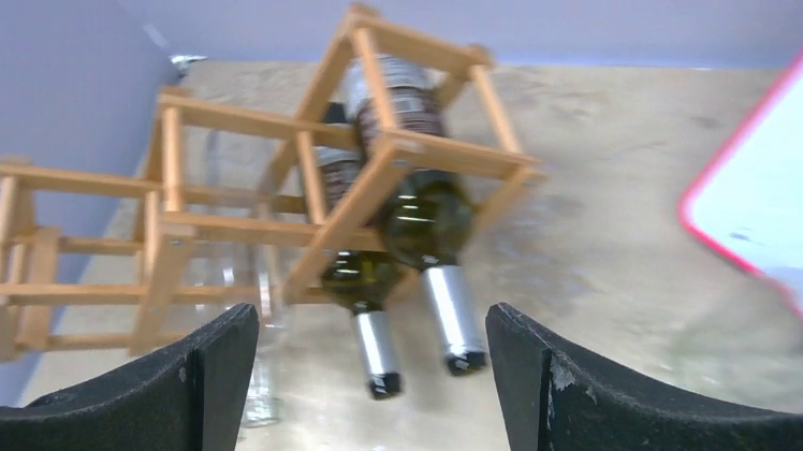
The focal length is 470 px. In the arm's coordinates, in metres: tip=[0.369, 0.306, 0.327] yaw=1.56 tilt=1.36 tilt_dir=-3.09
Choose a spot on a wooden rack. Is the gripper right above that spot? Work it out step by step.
Wooden rack: pixel (18, 292)
Spot straight below the gripper: (472, 428)
Offset right in the image ~ -0.282 m
Offset up in the image ~ 0.073 m
Image right, in the arm's axes = (cos(yaw), sin(yaw)) = (cos(1.56), sin(1.56)) = (0.011, 1.000)
Image up, in the arm's axes = (-sin(yaw), cos(yaw)) = (-1.000, 0.011)
Move = offset right * image right + offset up * image up = -0.282 * (0.011, 1.000) + 0.073 * (-1.000, 0.011) = (-0.076, -0.281) m
Goal = tip + move = (0.369, 0.306) + (-0.076, -0.281) = (0.293, 0.025) m
Length of the move = sqrt((-0.076)**2 + (-0.281)**2) = 0.291 m
Lined up (within 0.02 m)? 0.291 >= 0.02, so no
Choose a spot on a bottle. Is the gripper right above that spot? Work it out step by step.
Bottle: pixel (426, 214)
Spot straight below the gripper: (472, 428)
Offset right in the image ~ -0.002 m
Offset up in the image ~ 0.118 m
Image right, in the arm's axes = (cos(yaw), sin(yaw)) = (cos(1.56), sin(1.56)) = (0.011, 1.000)
Image up, in the arm's axes = (-sin(yaw), cos(yaw)) = (-1.000, 0.011)
Move = offset right * image right + offset up * image up = -0.002 * (0.011, 1.000) + 0.118 * (-1.000, 0.011) = (-0.118, -0.001) m
Goal = tip + move = (0.369, 0.306) + (-0.118, -0.001) = (0.251, 0.305) m
Length of the move = sqrt((-0.118)**2 + (-0.001)**2) = 0.118 m
Lined up (within 0.02 m)? 0.118 >= 0.02, so no
